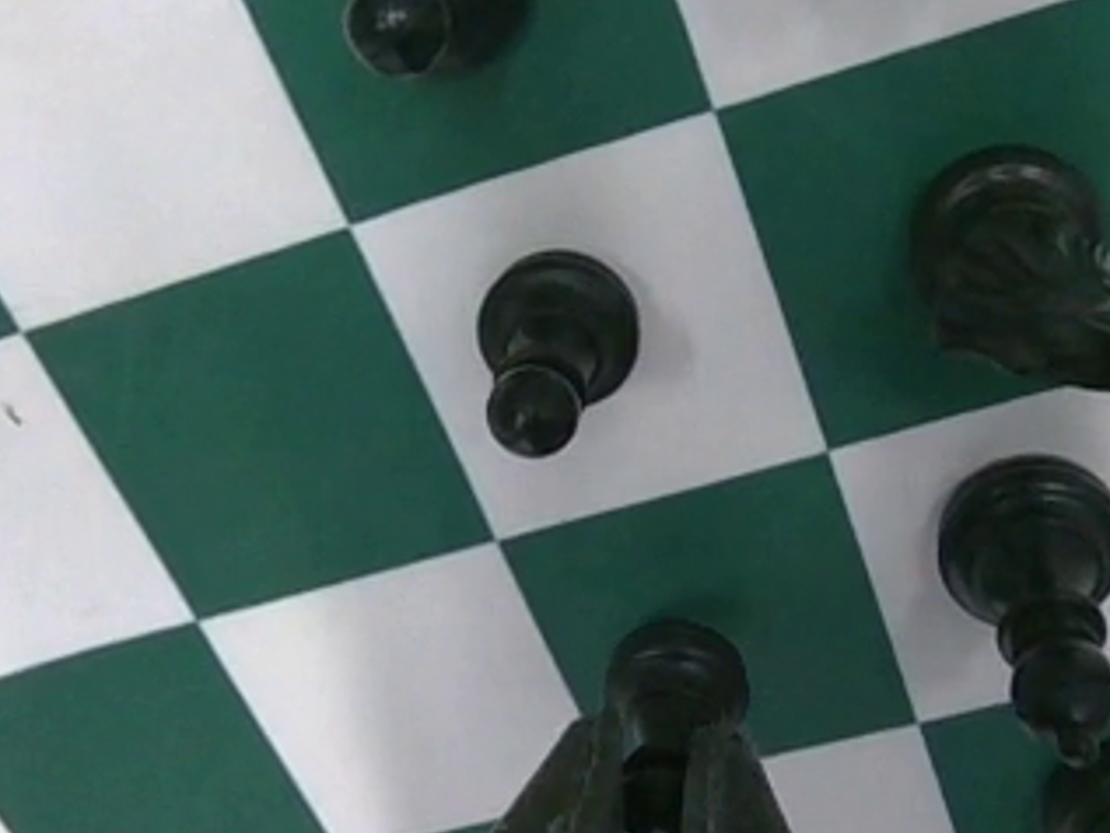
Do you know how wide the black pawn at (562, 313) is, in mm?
14 mm

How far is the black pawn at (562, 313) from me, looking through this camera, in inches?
5.7 in

